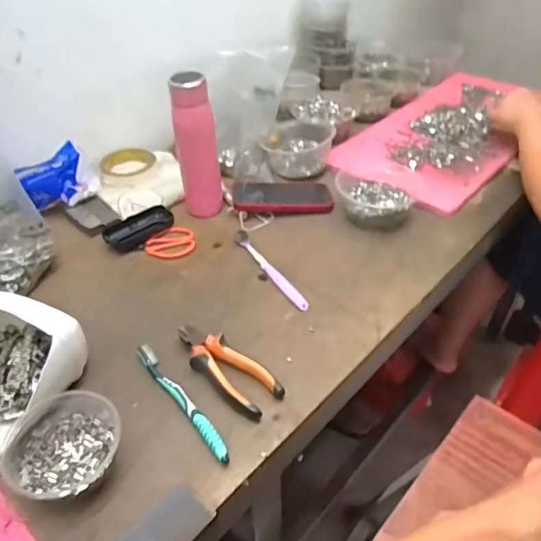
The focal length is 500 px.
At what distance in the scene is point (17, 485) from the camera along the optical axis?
1.467 ft

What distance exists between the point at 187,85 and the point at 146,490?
1.670 feet

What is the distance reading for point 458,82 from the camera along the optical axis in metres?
1.170

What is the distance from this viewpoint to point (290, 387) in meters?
0.558

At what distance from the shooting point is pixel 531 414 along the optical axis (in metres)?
1.053

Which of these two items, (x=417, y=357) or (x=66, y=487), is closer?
(x=66, y=487)

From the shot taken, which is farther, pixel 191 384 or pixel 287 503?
pixel 287 503

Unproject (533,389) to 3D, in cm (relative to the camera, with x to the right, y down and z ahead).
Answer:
(55.4, 25.2, 105.2)

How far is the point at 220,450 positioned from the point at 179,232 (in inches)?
14.62

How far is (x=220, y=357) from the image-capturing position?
57.2cm

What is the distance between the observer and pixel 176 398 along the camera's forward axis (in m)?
0.540

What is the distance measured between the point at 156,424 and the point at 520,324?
1215mm

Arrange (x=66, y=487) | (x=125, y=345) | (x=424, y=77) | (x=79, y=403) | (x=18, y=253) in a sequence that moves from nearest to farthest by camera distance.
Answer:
(x=66, y=487) → (x=79, y=403) → (x=125, y=345) → (x=18, y=253) → (x=424, y=77)

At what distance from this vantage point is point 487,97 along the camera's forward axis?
106.9cm

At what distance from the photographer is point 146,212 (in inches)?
31.24

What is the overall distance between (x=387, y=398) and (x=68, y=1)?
3.527 feet

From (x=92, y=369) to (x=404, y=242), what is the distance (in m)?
0.472

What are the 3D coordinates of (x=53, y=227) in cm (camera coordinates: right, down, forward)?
(-32.6, -6.5, 75.2)

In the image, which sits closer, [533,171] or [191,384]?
[191,384]

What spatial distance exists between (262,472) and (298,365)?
0.129m

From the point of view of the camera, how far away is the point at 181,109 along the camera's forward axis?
70.4cm

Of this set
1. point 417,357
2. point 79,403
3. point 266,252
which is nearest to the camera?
point 79,403

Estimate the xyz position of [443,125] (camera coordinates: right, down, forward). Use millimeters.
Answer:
(341, -285, 984)
